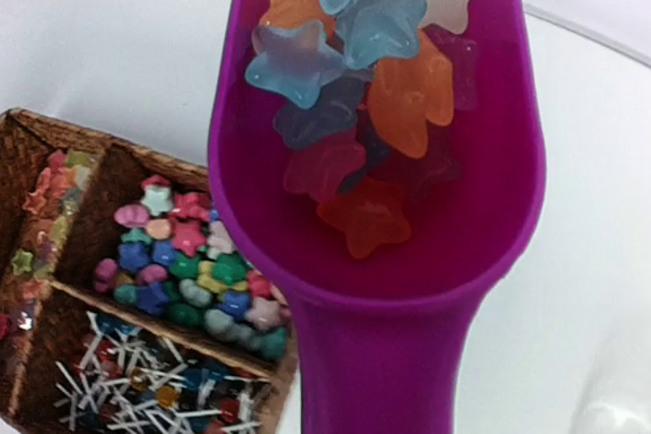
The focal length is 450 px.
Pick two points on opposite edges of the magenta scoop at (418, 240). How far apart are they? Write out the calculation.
Physical span ≈ 4.6 cm
Endpoints: (236, 240), (528, 240)
Span in the image = 528 - 236 = 292 px
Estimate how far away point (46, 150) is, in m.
0.300
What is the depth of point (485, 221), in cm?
8.2
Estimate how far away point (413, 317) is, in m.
0.062
